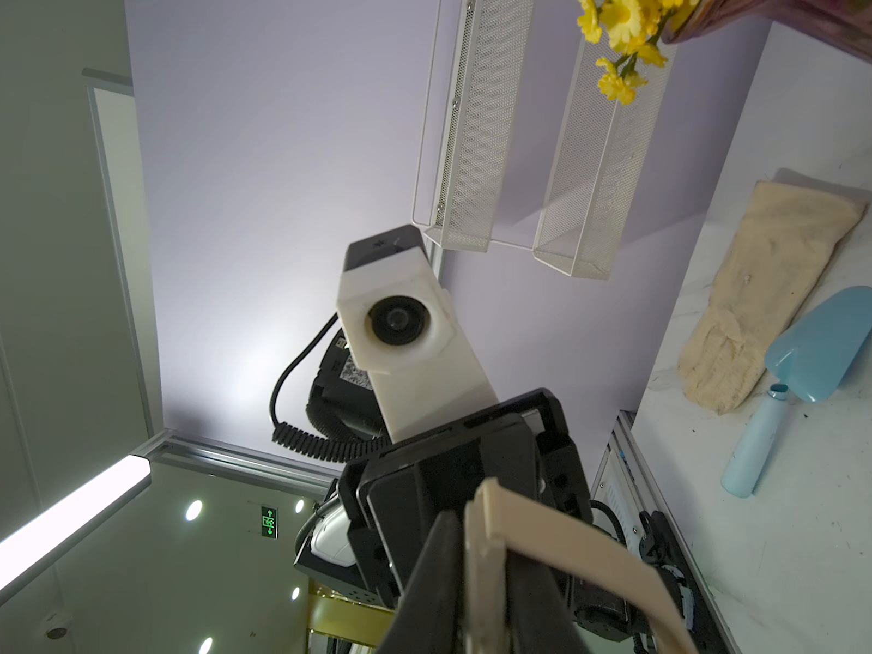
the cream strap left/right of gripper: right
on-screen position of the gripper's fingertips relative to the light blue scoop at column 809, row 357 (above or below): below
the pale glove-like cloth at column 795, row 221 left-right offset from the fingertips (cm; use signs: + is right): 30
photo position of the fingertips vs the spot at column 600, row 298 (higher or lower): lower
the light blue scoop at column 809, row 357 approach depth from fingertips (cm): 19
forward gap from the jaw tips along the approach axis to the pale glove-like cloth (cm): 29
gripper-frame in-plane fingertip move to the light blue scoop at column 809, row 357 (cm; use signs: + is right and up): 26, -7
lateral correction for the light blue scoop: right
